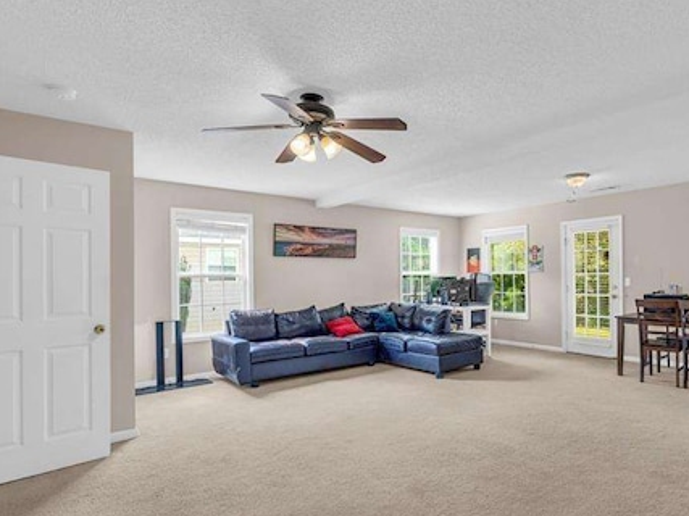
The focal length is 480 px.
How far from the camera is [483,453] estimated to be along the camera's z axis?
3.18m

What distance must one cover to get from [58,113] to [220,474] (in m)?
2.73

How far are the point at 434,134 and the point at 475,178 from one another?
1923mm

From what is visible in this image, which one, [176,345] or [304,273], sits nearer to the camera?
[176,345]

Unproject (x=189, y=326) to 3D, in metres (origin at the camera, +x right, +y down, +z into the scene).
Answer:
(-1.90, 0.87, 6.31)

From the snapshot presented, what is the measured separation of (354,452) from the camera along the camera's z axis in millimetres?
3364

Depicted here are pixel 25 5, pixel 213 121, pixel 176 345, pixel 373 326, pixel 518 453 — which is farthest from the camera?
pixel 373 326

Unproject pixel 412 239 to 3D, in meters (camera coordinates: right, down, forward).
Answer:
(1.26, -0.33, 8.59)

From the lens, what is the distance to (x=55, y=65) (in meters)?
2.95

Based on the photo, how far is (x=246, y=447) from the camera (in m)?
3.60

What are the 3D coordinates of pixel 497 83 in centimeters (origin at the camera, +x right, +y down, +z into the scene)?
(96, -109, 291)

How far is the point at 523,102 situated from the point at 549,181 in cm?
292

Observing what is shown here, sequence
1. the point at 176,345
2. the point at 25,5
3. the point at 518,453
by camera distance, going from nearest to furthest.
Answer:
the point at 25,5 < the point at 518,453 < the point at 176,345

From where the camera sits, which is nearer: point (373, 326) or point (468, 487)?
point (468, 487)

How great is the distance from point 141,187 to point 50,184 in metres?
2.57

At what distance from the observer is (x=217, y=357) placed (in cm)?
616

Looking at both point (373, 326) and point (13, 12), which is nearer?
point (13, 12)

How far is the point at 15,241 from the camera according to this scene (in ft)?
11.0

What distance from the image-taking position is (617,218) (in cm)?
650

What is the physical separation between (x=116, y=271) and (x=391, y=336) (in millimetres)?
3574

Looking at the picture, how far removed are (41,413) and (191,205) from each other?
338 cm

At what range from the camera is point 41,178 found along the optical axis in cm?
346

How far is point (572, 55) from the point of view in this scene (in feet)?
8.19
